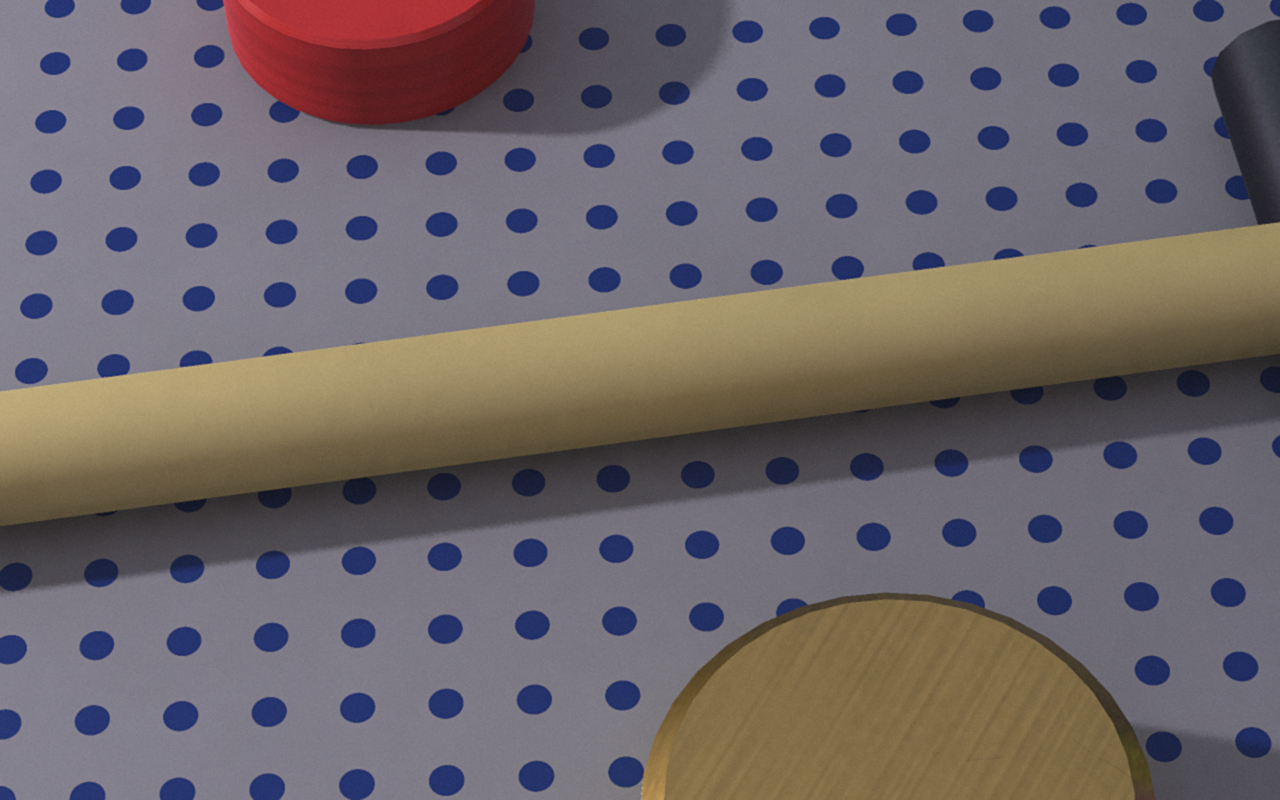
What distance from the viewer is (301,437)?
641mm

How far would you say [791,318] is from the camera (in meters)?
0.649

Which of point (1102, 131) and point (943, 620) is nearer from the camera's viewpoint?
point (943, 620)

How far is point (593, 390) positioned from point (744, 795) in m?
0.097

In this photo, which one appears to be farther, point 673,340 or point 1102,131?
point 1102,131

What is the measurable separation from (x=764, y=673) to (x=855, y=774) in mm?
25

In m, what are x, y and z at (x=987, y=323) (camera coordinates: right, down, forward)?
(0.064, -0.014, 0.649)

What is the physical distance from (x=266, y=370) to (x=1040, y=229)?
157 millimetres

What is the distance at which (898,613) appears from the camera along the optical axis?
59.8 centimetres

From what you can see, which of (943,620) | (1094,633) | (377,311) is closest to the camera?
(943,620)

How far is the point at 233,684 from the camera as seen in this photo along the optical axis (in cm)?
63.4

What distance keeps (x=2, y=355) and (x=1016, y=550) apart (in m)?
0.198

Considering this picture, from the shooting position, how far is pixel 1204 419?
664 mm

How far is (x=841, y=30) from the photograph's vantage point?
725 millimetres

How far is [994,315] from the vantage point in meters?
0.650

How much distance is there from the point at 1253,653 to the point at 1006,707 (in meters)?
0.068

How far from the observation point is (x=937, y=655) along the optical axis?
1.946ft

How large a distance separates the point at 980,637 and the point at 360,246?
16.5 centimetres

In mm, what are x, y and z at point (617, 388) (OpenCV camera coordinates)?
(-4, -2, 645)

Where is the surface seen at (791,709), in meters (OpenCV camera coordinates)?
(0.025, 0.052, 0.588)

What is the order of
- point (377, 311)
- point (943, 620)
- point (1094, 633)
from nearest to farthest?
point (943, 620), point (1094, 633), point (377, 311)

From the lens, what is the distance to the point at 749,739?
58.4cm

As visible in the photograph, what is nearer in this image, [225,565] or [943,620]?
[943,620]
